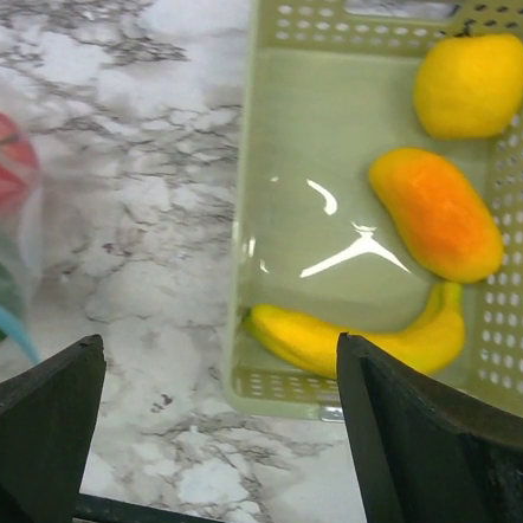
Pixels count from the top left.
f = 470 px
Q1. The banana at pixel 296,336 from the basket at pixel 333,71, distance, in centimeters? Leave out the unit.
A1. 22.4

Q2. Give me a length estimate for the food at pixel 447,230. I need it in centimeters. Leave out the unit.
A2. 11.3

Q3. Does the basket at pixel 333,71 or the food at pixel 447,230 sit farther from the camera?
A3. basket

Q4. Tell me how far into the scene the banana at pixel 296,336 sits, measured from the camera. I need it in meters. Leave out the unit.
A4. 0.322

